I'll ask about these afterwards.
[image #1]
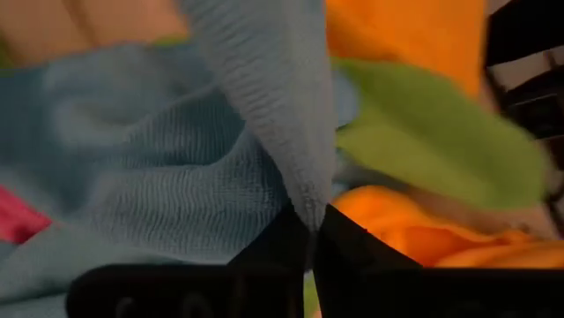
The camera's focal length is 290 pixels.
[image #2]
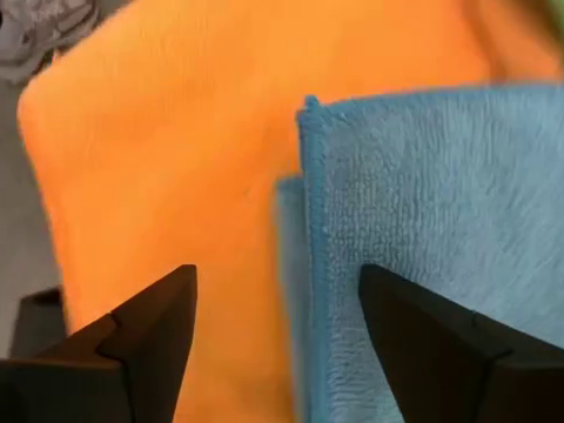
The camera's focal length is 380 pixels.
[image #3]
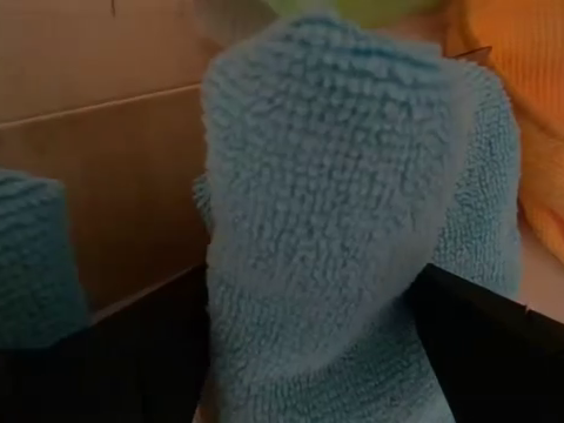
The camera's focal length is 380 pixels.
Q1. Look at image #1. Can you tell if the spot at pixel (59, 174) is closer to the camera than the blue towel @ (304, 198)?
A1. No

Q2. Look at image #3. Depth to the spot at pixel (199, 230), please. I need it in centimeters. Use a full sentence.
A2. The picture puts the spot at pixel (199, 230) at a depth of 10.2 centimeters.

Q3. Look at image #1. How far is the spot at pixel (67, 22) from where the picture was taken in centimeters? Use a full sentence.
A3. From where the picture was taken, the spot at pixel (67, 22) is about 18.8 centimeters away.

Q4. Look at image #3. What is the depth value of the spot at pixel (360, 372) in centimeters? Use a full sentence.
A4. Along the camera's viewing axis, the spot at pixel (360, 372) is 9.1 centimeters out.

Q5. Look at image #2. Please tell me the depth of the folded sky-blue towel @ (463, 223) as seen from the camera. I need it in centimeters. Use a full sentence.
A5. From the lens, the folded sky-blue towel @ (463, 223) is about 11.3 centimeters away.

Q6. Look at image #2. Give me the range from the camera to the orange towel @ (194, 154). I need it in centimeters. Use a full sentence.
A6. Seen from the camera, the orange towel @ (194, 154) lies at a depth of 13.5 centimeters.

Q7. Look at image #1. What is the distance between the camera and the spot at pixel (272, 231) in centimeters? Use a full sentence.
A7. From the lens, the spot at pixel (272, 231) is about 7.4 centimeters away.

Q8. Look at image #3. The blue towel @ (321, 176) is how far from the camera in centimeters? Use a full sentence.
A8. Relative to the camera, the blue towel @ (321, 176) sits at a depth of 6.9 centimeters.

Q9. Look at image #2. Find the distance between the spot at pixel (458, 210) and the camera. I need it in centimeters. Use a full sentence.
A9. The spot at pixel (458, 210) sits 11.2 centimeters from the camera.

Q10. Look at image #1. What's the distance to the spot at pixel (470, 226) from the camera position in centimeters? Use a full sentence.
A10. The spot at pixel (470, 226) sits 26.3 centimeters from the camera.

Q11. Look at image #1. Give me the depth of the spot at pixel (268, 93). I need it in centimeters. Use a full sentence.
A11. The picture puts the spot at pixel (268, 93) at a depth of 8.9 centimeters.

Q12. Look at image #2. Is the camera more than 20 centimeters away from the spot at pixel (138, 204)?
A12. No

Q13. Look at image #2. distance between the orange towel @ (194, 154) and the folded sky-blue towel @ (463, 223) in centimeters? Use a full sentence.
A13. Between the orange towel @ (194, 154) and the folded sky-blue towel @ (463, 223), the distance is 8.9 centimeters.

